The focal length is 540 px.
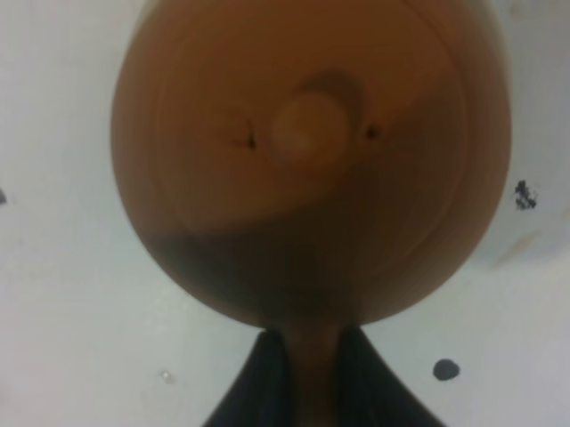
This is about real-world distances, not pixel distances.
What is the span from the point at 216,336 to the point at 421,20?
0.114m

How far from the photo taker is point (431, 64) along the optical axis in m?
0.148

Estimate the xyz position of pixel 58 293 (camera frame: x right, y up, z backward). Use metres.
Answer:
(-0.075, -0.026, -0.179)

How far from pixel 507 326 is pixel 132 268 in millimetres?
120

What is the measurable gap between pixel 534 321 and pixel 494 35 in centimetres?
8.8

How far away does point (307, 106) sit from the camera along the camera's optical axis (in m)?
0.145

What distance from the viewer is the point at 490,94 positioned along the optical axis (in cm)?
15.3

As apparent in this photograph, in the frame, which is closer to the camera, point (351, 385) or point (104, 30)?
point (351, 385)

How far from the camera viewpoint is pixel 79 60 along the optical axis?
161mm

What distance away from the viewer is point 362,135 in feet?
0.482

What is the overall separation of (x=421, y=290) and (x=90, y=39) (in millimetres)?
124

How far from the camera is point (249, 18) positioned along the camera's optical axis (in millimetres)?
142

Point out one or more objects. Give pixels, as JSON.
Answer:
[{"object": "lid knob", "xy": [309, 125]}, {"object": "brown teapot", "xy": [313, 187]}]

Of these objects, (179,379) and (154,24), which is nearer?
(154,24)

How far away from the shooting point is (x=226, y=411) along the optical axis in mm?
85

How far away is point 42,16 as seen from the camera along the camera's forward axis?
0.522 feet

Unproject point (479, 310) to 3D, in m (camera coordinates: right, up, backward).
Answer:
(0.060, -0.030, -0.171)

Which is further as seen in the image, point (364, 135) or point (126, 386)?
point (126, 386)
